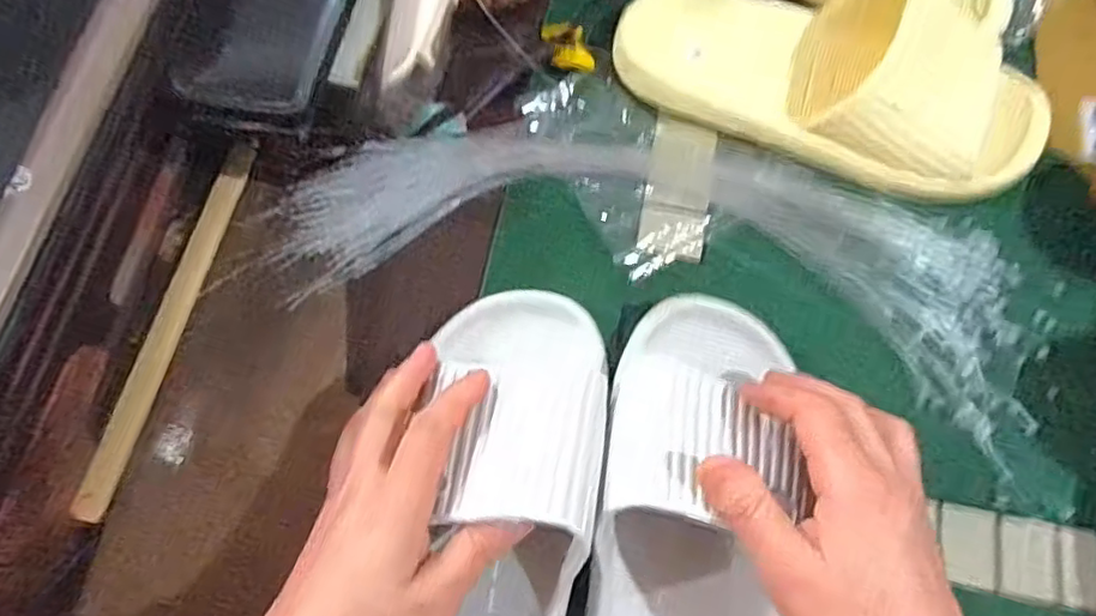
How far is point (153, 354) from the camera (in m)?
0.387
